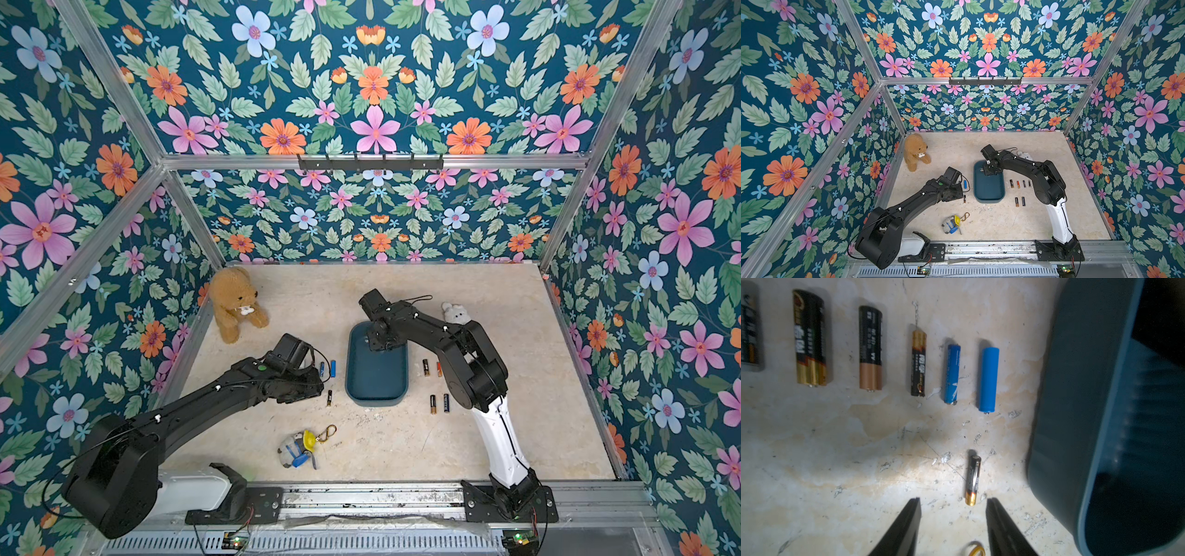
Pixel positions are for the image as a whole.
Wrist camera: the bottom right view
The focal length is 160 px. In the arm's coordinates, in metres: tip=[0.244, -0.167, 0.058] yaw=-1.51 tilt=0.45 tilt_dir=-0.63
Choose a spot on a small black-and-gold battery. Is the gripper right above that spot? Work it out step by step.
Small black-and-gold battery: at (972, 478)
Where the gripper would land: (942, 470)
Gap right in the picture ≈ 0.026 m
Gap up in the picture ≈ -0.007 m
Picture right, in the arm's axes = (cos(yaw), sin(yaw)) = (cos(-1.51), sin(-1.51)) = (0.061, -0.998)
Picture up, in the arm's axes = (-sin(yaw), cos(yaw)) = (0.998, 0.061)
Move = gap right * picture right + gap up * picture up = 0.026 * (0.061, -0.998) + (-0.007) * (0.998, 0.061) = (-0.005, -0.026) m
Target = tip + move = (0.244, -0.167) + (-0.005, -0.026) = (0.239, -0.193) m
Length of the move = sqrt((-0.005)^2 + (-0.026)^2) = 0.026 m
Lined up (within 0.02 m)? 0.026 >= 0.02, so no
